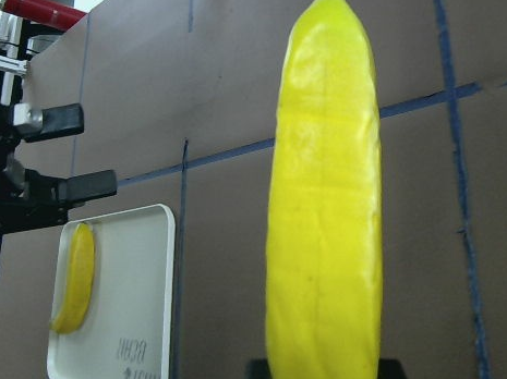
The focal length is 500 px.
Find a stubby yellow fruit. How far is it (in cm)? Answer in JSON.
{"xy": [323, 245], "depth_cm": 12.0}
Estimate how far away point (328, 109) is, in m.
0.130
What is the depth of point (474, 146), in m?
0.398
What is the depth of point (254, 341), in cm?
53.5
